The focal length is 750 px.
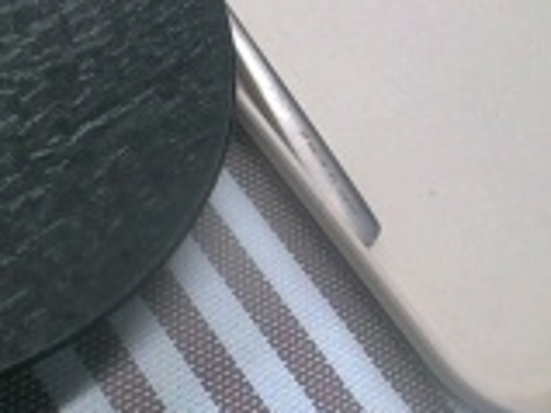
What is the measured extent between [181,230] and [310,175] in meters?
0.06

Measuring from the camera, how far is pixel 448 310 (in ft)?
0.72

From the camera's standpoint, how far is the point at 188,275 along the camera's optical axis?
0.20 meters

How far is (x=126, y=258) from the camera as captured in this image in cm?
16.8

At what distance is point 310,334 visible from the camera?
0.20 meters

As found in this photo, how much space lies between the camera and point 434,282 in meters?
0.22

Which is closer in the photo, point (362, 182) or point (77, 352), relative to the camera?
point (77, 352)

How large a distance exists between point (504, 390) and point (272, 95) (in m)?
0.11

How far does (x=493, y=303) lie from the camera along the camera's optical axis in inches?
8.88

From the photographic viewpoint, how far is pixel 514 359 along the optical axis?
218 millimetres

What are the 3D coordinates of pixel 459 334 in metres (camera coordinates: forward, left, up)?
(0.216, -0.050, -0.036)

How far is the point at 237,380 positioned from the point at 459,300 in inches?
2.87

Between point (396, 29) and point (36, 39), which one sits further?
point (396, 29)

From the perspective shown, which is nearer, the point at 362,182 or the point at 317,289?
the point at 317,289

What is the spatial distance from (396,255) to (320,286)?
0.03 m

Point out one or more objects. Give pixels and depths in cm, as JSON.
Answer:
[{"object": "thin metal utensil", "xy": [299, 130], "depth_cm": 23.3}, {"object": "beige tray", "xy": [531, 91], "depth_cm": 27.9}]

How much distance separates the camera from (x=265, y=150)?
0.22m

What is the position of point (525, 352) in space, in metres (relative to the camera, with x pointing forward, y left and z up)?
(0.220, -0.069, -0.041)
